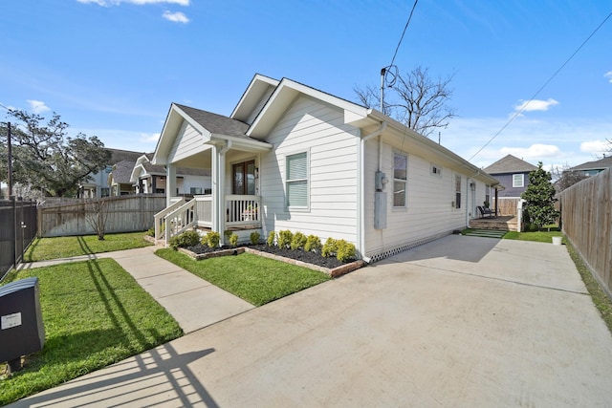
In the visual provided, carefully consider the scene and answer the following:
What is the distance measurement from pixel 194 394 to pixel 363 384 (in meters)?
1.38

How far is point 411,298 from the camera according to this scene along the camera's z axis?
404cm

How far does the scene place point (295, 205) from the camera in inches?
287

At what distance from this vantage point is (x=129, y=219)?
42.0ft

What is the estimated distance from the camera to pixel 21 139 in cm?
2197

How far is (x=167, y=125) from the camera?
961 cm

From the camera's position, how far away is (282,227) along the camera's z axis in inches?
301

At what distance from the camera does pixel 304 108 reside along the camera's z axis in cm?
698

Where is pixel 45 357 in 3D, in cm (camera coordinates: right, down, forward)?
(-254, 150, 254)

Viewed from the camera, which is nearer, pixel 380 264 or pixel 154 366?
pixel 154 366

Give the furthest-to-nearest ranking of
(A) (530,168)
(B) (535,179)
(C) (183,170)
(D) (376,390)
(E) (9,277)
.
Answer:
(A) (530,168), (C) (183,170), (B) (535,179), (E) (9,277), (D) (376,390)

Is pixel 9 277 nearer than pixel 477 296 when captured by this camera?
No

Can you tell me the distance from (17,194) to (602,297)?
42708mm

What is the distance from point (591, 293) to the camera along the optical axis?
416cm

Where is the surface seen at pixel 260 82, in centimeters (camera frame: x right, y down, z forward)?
(-155, -413, 886)

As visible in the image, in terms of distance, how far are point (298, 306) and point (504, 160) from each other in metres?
36.8

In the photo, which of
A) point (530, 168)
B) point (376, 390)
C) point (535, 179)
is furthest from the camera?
point (530, 168)

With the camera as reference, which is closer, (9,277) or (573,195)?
(9,277)

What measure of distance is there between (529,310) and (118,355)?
509cm

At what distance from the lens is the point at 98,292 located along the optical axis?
4.35 meters

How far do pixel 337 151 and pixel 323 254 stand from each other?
2497mm

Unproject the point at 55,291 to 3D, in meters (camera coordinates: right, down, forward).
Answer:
(-4.17, 1.47, 4.34)

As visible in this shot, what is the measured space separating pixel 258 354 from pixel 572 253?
905 centimetres
